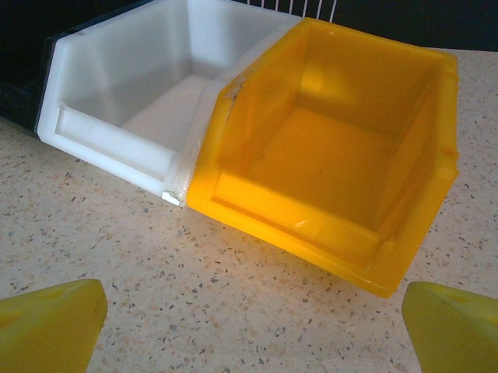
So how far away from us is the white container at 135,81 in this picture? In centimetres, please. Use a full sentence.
Measured from the camera, the white container at 135,81 is 25.8 cm away.

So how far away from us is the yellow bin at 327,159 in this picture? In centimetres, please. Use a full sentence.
Measured from the camera, the yellow bin at 327,159 is 24.8 cm away.

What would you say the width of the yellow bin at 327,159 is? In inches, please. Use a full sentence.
The yellow bin at 327,159 is approximately 4.7 in in width.

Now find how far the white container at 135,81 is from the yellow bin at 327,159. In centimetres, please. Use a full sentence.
From the yellow bin at 327,159 to the white container at 135,81 it is 17.6 cm.

